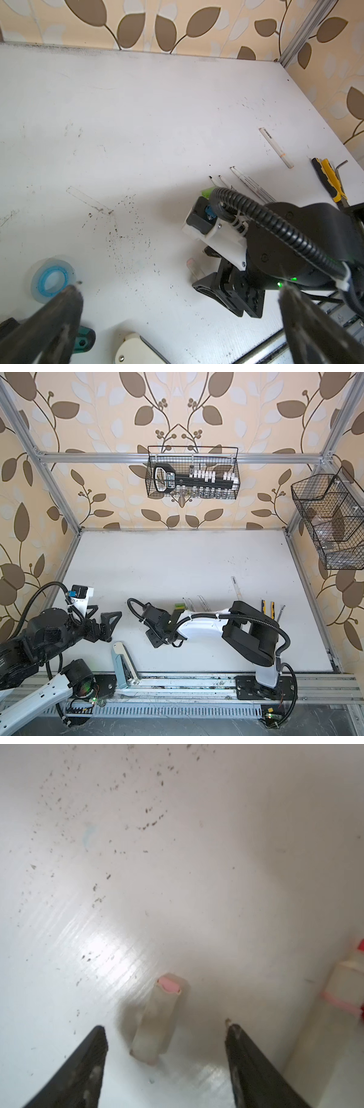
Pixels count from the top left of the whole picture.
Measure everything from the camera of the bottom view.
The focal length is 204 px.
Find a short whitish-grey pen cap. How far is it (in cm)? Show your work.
Position in the image: (156, 1018)
Opposite edges: (143, 1062), (173, 980)
Size in the image = √((173 − 143)² + (1062 − 980)²) = 87 px
Real size ≈ 4.1 cm
Depth = focal length × real size / size in the image = 204 × 4.1 / 87 = 9.6 cm
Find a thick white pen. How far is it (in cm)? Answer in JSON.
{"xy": [335, 1006], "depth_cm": 8.8}
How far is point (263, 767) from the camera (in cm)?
9.5
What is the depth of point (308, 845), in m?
0.093
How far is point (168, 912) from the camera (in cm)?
10.2
